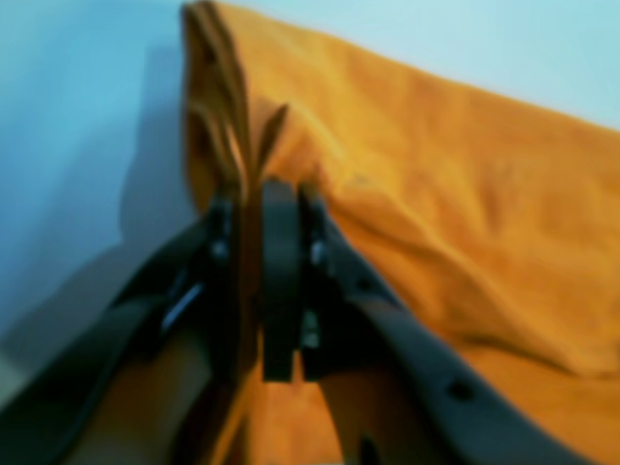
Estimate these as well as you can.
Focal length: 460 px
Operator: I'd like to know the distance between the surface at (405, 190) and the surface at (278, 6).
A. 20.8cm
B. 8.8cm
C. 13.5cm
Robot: B. 8.8cm
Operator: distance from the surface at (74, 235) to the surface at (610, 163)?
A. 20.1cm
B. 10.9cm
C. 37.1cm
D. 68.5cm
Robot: A. 20.1cm
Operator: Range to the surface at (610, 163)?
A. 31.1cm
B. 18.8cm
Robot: B. 18.8cm
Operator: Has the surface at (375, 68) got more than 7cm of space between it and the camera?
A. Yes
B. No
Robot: A. Yes
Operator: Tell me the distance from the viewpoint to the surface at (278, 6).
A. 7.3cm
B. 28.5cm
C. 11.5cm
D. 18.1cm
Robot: D. 18.1cm
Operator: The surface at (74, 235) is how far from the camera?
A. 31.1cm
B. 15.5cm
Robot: B. 15.5cm
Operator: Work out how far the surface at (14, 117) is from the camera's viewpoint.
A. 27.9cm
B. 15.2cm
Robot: B. 15.2cm
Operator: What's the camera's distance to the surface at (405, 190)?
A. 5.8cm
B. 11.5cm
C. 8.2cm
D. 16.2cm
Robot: D. 16.2cm
